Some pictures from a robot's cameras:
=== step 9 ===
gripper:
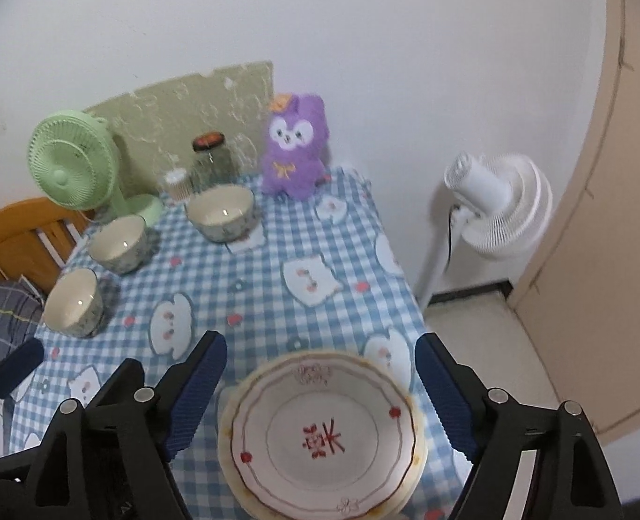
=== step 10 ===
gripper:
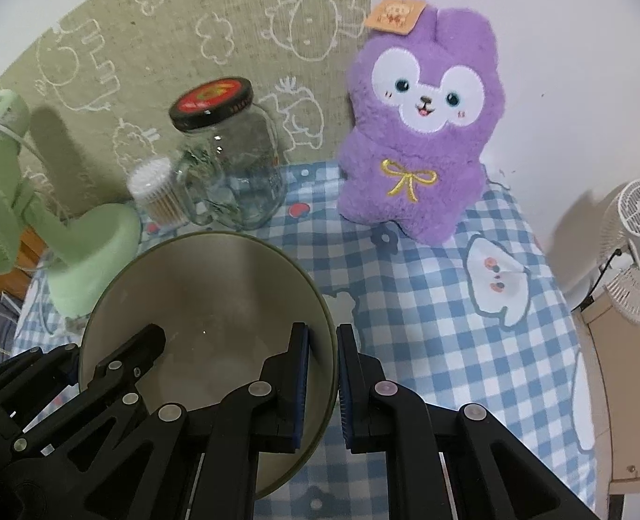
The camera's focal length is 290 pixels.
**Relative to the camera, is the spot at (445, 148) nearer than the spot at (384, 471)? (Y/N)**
N

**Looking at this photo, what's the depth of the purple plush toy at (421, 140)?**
19.3 cm

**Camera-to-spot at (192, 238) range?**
13.9 cm

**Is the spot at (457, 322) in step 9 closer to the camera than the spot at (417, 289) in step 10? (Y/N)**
N

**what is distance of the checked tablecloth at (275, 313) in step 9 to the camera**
40.0 cm

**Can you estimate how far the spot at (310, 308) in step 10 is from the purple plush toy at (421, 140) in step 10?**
15.4 cm

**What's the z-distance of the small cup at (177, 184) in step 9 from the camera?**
57.3 cm

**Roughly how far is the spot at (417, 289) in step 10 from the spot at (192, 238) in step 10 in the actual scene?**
18.3 cm

